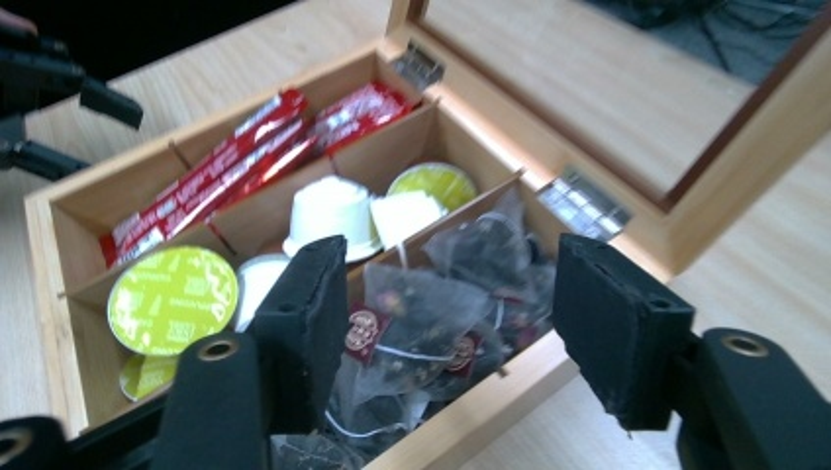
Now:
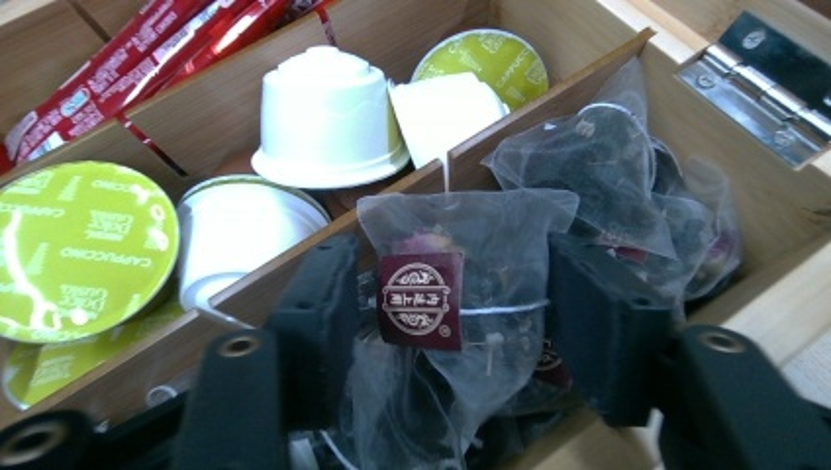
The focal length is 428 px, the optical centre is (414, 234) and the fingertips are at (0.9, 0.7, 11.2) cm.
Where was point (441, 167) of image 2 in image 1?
[399, 250]
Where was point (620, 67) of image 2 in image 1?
[505, 191]
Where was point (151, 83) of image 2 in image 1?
[219, 197]
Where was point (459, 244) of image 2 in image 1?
[403, 303]
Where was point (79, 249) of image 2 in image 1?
[179, 299]
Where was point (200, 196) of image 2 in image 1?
[250, 268]
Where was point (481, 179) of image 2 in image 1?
[423, 258]
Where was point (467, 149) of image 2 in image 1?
[414, 240]
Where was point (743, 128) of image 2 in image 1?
[572, 227]
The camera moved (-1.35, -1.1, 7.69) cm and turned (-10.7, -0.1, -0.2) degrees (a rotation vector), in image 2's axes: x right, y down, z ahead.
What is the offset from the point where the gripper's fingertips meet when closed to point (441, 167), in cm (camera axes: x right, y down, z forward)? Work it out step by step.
Match in image 1: (399, 250)
Lens distortion: small
Without the rotation = (399, 250) rotated by (10.7, 0.1, 0.2) degrees = (400, 170)
Shift in x = 400 - 441 = -41 px
Pixels from centre = 400 - 414 = -14 px
Depth = (focal length * move right - pixels from centre * move ahead) / shift = (428 * (-1.35) - (-14) * 7.69) / (-41) = (-577.8 - (-107.66)) / (-41) = -470.14 / (-41) = 11.5 cm
Right of the camera = (x - centre x) * depth / focal length = (441 - 414) * 11.5 / 428 = 0.7 cm
Down from the camera = (y - centre y) * depth / focal length = (167 - 234) * 11.5 / 428 = -1.8 cm
From the fingertips = (right, down, depth) - fingertips = (0.7, -1.8, 11.5) - (0.9, 0.7, 11.2) = (-0.2, -2.5, 0.3) cm
Between the fingers? no
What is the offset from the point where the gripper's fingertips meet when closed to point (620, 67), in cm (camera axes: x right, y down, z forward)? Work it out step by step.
Match in image 1: (505, 191)
Lens distortion: small
Without the rotation = (505, 191) rotated by (10.7, 0.1, 0.2) degrees = (509, 108)
Shift in x = 509 - 620 = -111 px
Pixels from centre = 509 - 414 = 95 px
Depth = (focal length * move right - pixels from centre * move ahead) / shift = (428 * (-1.35) - 95 * 7.69) / (-111) = (-577.8 - 730.55) / (-111) = -1308.35 / (-111) = 11.8 cm
Right of the camera = (x - centre x) * depth / focal length = (620 - 414) * 11.8 / 428 = 5.7 cm
Down from the camera = (y - centre y) * depth / focal length = (67 - 234) * 11.8 / 428 = -4.6 cm
From the fingertips = (right, down, depth) - fingertips = (5.7, -4.6, 11.8) - (0.9, 0.7, 11.2) = (4.8, -5.3, 0.6) cm
Between the fingers? no
